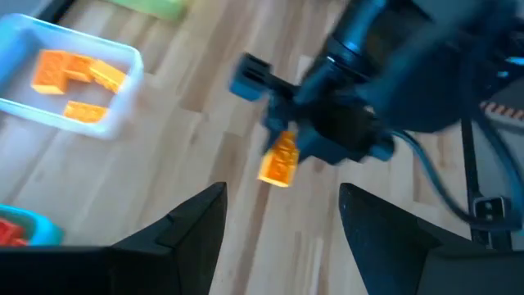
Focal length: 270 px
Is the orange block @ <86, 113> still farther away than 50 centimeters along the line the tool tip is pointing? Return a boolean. False
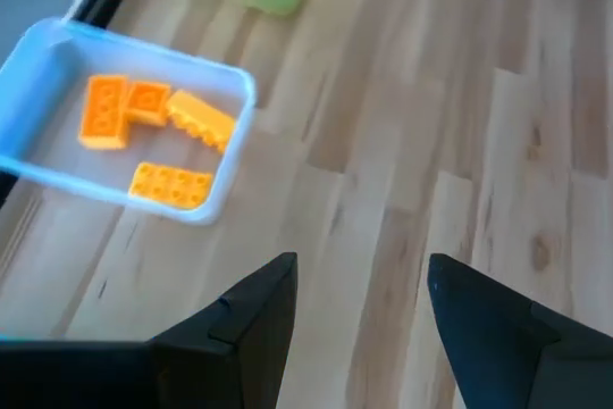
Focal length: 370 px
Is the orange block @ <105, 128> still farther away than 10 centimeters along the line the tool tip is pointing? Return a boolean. True
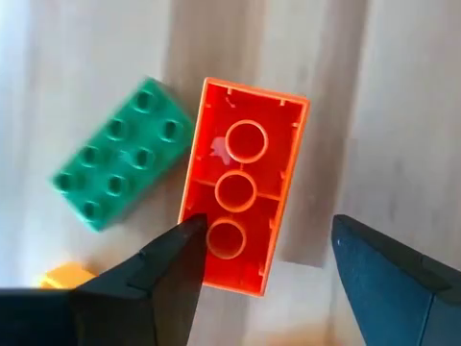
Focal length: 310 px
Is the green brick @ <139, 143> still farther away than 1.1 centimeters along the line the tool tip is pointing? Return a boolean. True
